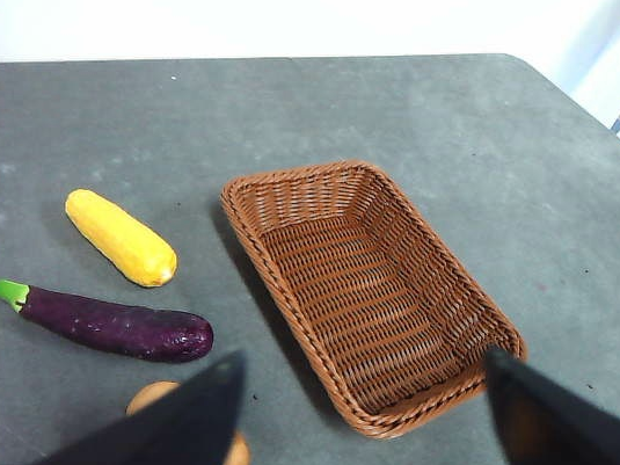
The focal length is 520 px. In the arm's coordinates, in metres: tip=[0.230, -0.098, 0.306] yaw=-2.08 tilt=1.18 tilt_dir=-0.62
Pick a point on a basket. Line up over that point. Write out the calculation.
Basket: pixel (373, 299)
Spot straight below the gripper: below the image
Error right in the image ≈ 0.085 m
Error up in the image ≈ 0.285 m
Image right, in the arm's axes = (cos(yaw), sin(yaw)) = (cos(-2.08), sin(-2.08)) = (-0.487, -0.873)
Image up, in the arm's axes = (-sin(yaw), cos(yaw)) = (0.873, -0.487)
Move = error right × image right + error up × image up = 0.085 × (-0.487, -0.873) + 0.285 × (0.873, -0.487) = (0.207, -0.213) m
New position = tip + move = (0.230, -0.098) + (0.207, -0.213) = (0.437, -0.311) m
Length of the move = √(0.207² + (-0.213)²) = 0.297 m
Already lined up (within 0.02 m)? 0.297 ≥ 0.02, so no
